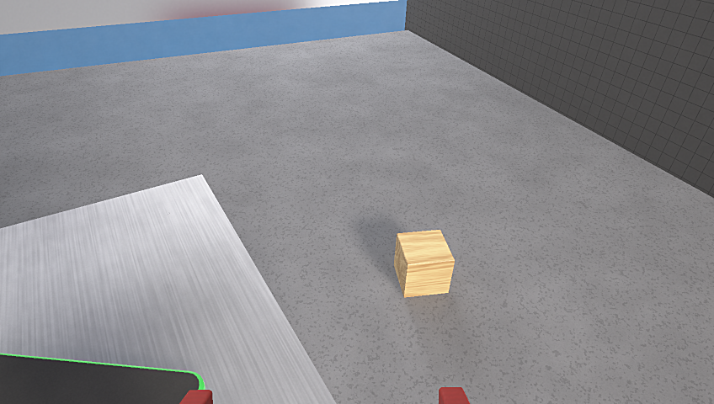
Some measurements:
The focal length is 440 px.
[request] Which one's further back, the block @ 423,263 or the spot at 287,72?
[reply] spot at 287,72
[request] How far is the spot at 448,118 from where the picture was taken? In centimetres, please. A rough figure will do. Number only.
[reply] 51
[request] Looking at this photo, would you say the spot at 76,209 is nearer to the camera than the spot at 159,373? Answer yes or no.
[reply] no
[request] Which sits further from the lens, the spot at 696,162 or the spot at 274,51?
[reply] spot at 274,51
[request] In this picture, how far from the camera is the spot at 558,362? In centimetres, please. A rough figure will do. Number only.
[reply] 25
